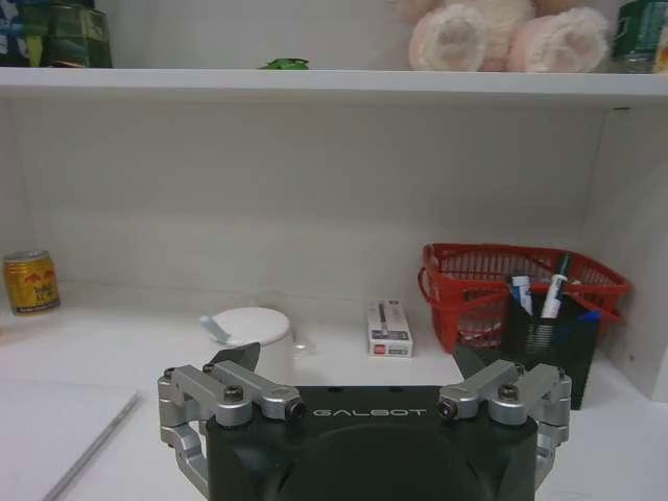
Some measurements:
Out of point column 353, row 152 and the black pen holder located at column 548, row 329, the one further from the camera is point column 353, row 152.
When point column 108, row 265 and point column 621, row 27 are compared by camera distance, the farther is point column 108, row 265.
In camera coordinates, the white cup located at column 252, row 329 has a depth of 16.2 in.
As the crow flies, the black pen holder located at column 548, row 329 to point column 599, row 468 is 5.2 in.
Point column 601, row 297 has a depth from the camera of 20.0 in.
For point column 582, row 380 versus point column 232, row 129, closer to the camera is point column 582, row 380.
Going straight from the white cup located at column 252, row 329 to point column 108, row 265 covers 19.5 in.
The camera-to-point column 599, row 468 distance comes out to 14.8 in.
